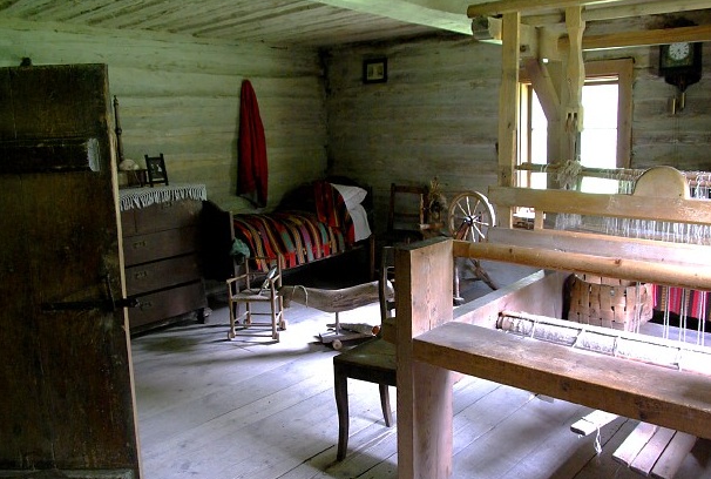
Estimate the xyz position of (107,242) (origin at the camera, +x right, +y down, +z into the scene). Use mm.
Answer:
(-718, 9, 1946)

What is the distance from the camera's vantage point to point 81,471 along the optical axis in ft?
6.67

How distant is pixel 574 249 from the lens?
2.55 metres

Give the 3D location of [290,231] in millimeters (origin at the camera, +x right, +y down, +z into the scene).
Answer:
(-517, -59, 5341)

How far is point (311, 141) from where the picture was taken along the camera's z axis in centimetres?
664

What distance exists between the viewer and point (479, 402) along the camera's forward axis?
3401 mm

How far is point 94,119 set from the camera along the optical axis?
1.88 metres

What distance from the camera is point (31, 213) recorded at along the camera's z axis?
1919 millimetres

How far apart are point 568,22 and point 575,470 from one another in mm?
1917

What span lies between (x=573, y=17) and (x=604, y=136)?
2.03 metres

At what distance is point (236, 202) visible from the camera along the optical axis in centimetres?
602

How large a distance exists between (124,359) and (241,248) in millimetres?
2846

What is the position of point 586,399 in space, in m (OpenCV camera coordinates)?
(0.67, 0.46, 1.93)

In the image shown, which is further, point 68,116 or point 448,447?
point 448,447

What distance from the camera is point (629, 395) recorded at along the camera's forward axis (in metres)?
1.83

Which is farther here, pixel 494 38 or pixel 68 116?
pixel 494 38

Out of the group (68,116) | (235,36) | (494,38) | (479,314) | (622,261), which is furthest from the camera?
(235,36)

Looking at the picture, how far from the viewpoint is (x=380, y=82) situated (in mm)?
6171

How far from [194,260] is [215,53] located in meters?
1.90

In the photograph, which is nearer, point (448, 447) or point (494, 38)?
point (448, 447)

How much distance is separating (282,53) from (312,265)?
78.6 inches

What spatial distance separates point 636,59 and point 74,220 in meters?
3.83

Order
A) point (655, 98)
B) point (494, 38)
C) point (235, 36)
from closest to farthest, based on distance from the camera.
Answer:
point (494, 38) < point (655, 98) < point (235, 36)
